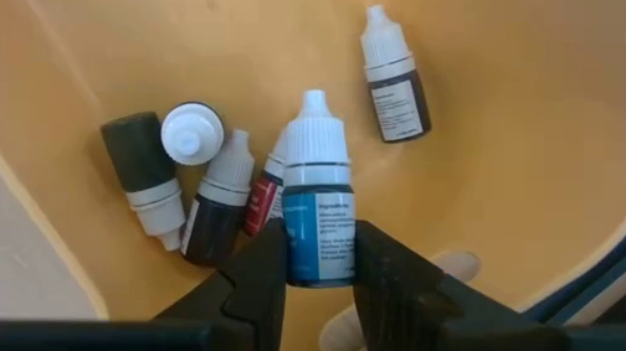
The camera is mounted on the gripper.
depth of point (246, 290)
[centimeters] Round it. The depth is 6 cm.
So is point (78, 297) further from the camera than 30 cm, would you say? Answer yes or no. No
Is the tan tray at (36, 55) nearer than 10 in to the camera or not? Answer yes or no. Yes
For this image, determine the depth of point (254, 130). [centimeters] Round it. Point (254, 130) sits about 15 cm away.
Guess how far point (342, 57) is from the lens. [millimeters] About 150 mm.
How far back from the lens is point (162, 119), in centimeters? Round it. The depth is 14 cm.
